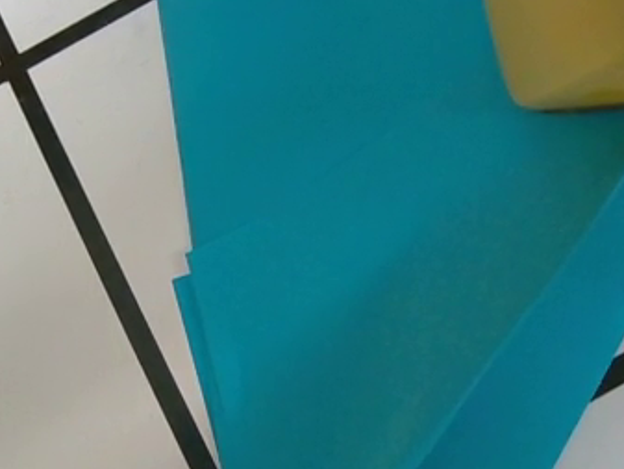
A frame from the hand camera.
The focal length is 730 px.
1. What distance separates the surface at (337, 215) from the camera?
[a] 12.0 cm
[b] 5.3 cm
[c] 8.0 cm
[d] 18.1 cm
[a] 12.0 cm
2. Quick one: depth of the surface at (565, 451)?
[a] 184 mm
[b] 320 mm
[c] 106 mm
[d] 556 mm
[c] 106 mm
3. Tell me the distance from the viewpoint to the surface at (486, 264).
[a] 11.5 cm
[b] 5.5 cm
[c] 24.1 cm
[a] 11.5 cm
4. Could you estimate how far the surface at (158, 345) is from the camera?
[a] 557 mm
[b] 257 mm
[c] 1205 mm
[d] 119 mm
[d] 119 mm
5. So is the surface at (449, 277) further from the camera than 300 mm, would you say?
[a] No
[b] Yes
[a] No
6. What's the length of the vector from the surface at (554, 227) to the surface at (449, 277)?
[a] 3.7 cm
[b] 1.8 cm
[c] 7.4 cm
[b] 1.8 cm
